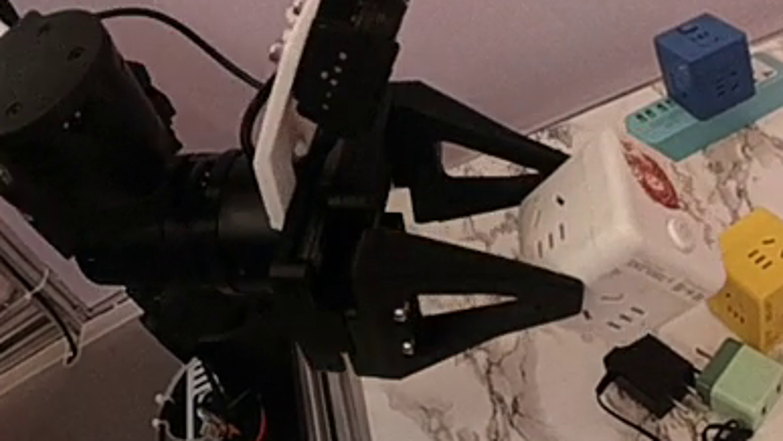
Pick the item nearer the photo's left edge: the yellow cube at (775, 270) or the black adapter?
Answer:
the black adapter
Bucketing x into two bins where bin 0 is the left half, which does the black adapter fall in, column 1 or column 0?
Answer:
column 1
